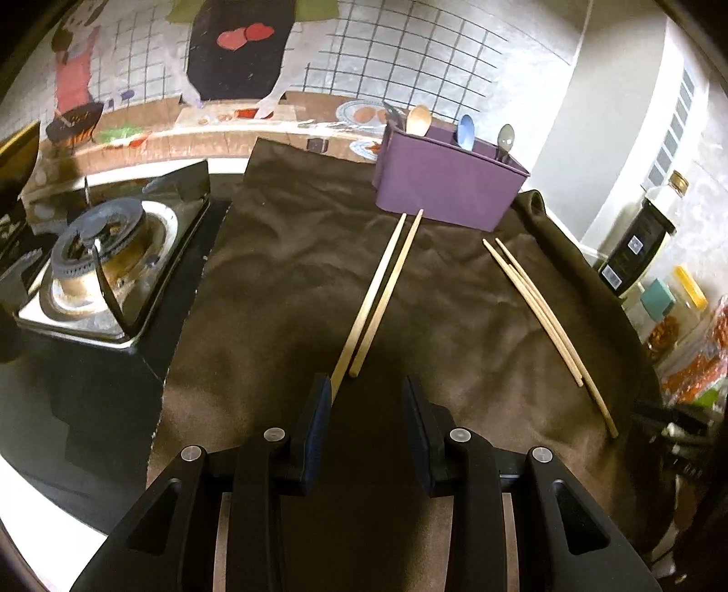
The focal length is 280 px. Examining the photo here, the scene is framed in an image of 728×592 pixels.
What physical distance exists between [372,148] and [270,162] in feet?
0.54

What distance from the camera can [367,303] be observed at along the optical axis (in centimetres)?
21.6

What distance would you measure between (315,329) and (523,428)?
6.72 inches

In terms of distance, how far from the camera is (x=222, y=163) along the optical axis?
348mm

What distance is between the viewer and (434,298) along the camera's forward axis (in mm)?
241

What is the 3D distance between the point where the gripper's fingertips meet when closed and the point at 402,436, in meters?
0.05

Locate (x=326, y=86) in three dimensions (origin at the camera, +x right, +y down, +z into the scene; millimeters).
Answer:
(-58, -328, 317)

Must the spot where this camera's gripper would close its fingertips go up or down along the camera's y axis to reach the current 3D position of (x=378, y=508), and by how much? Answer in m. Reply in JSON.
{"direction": "down", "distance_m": 0.072}

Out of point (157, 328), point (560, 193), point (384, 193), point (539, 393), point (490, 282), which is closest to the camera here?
point (157, 328)

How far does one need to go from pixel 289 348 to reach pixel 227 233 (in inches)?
5.15

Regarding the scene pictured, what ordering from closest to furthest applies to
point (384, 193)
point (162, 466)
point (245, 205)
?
point (162, 466)
point (245, 205)
point (384, 193)

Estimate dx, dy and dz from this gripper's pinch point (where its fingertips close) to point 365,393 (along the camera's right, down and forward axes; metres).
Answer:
(0.000, 0.018, 0.038)

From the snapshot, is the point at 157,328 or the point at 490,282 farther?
the point at 490,282

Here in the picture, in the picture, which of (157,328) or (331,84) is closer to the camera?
(157,328)

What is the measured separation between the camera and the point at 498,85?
0.31m

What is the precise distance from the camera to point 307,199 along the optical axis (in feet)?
0.93

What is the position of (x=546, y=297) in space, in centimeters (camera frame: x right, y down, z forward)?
(22.0, -1.3, 29.0)

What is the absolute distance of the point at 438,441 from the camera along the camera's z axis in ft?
0.25

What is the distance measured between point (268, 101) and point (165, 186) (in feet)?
0.74

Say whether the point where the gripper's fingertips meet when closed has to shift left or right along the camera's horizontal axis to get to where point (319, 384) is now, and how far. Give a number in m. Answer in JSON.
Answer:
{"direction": "left", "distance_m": 0.018}

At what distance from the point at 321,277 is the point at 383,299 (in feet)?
0.18

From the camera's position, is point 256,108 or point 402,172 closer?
point 402,172

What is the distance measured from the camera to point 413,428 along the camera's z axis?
9.0 cm

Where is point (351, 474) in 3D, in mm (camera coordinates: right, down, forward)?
(-7, 91, 133)

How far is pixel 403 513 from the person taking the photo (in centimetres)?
12.1

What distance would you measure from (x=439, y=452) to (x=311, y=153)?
0.42 metres

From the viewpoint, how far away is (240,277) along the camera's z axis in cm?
20.0
